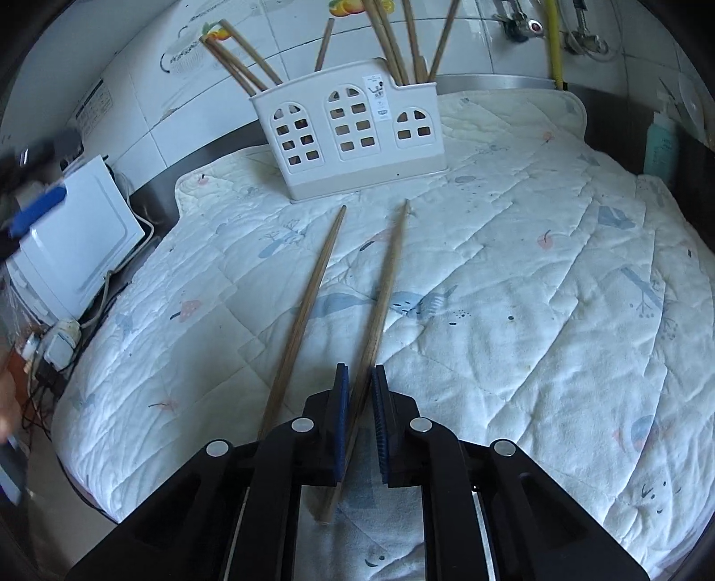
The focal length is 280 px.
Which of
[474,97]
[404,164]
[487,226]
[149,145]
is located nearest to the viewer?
[487,226]

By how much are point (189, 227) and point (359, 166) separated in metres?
0.310

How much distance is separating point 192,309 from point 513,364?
0.241 metres

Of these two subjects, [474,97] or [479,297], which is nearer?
[479,297]

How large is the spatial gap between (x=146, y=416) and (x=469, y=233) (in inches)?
10.68

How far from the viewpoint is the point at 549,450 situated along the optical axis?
0.079 metres

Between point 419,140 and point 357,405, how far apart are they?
26.7 centimetres

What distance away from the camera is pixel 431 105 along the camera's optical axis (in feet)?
0.735

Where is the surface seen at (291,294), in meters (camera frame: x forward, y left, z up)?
(0.188, 0.046, 0.007)

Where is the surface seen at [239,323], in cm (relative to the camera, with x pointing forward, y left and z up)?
(18.2, 8.3, -1.4)

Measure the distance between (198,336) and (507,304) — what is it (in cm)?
21.0

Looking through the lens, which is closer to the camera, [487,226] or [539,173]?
[487,226]

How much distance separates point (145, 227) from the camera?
0.507 m

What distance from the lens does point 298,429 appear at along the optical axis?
0.076 metres

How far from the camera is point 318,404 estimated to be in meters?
0.095

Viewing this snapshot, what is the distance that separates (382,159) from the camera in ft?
0.873

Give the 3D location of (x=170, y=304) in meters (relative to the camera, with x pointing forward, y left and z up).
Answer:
(0.231, 0.187, 0.000)

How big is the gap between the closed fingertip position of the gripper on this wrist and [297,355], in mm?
40

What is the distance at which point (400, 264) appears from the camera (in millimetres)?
179

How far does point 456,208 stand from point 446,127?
0.238 meters

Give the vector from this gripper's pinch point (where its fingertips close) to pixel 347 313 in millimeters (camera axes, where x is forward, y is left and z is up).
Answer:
(32, 7, 31)

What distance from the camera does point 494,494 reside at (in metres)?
0.051

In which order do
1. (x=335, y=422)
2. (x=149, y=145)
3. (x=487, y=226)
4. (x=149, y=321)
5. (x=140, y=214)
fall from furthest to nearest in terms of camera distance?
(x=140, y=214), (x=149, y=145), (x=149, y=321), (x=487, y=226), (x=335, y=422)

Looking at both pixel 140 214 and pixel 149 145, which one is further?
pixel 140 214

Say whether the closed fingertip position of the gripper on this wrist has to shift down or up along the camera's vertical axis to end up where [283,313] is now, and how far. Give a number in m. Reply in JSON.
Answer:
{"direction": "up", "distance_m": 0.030}

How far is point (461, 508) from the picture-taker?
45 mm

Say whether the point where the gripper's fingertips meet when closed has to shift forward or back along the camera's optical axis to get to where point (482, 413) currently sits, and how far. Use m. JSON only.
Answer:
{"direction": "back", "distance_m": 0.029}
